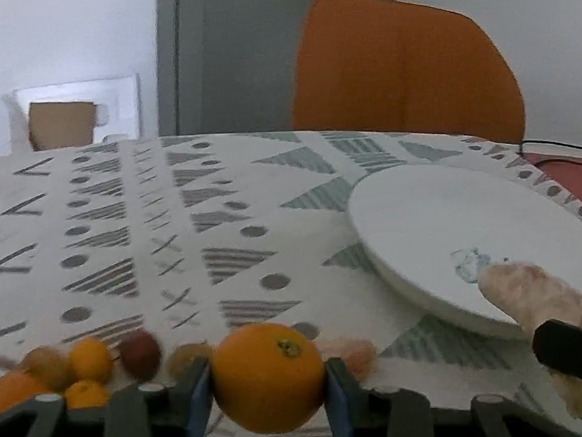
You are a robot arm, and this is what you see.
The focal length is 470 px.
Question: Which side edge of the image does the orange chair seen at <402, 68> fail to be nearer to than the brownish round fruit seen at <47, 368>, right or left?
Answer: left

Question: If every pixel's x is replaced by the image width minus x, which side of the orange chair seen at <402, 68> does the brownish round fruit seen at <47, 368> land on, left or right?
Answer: right

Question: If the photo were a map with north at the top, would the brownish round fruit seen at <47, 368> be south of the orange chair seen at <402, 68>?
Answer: yes

